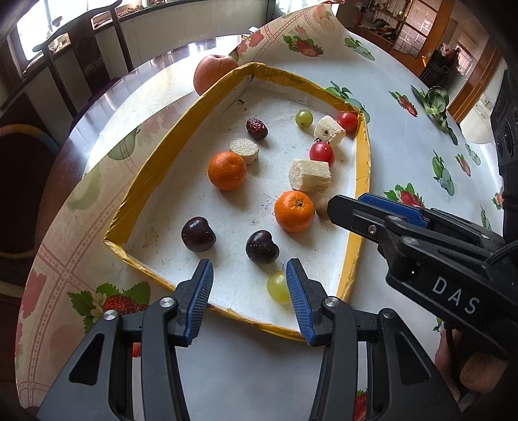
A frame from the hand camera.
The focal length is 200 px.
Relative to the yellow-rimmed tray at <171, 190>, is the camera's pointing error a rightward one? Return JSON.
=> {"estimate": "yes"}
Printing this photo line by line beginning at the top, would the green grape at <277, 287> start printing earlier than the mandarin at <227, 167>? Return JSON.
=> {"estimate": "no"}
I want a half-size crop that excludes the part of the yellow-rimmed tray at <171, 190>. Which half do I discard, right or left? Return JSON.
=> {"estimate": "left"}
